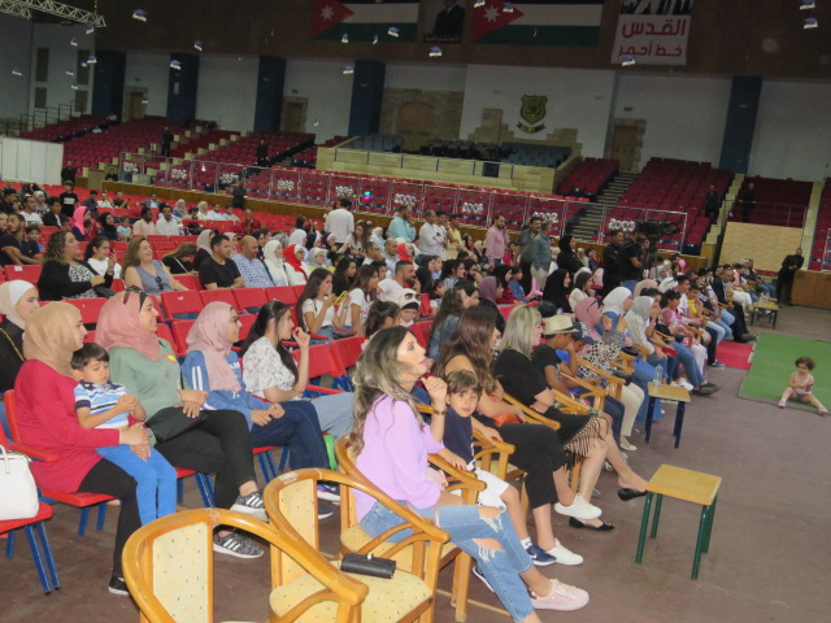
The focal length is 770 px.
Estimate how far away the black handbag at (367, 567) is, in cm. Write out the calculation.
Opposite edges: (339, 561), (395, 570)
Real size ≈ 19.1 cm
Apparent size = √((395 - 339)² + (570 - 561)²) = 57 px
Depth = focal length · real size / apparent size = 770 · 19.1 / 57 = 258.0 cm
